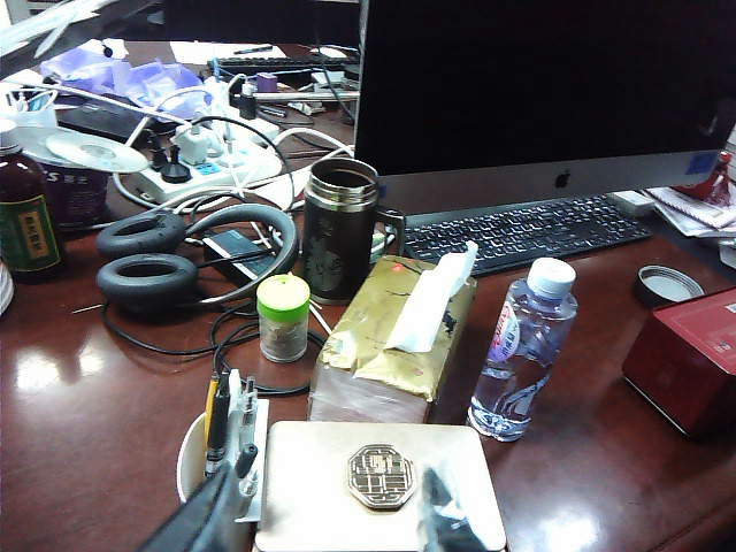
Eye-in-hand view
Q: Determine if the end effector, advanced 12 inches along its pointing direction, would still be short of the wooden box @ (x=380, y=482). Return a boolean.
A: false
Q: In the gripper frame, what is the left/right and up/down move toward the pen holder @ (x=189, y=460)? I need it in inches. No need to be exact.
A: left: 4 inches; down: 7 inches
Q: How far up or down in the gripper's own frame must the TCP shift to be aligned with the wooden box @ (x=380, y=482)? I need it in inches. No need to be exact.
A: down: 8 inches
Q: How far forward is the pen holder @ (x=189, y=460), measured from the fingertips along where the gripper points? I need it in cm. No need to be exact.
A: 15 centimetres
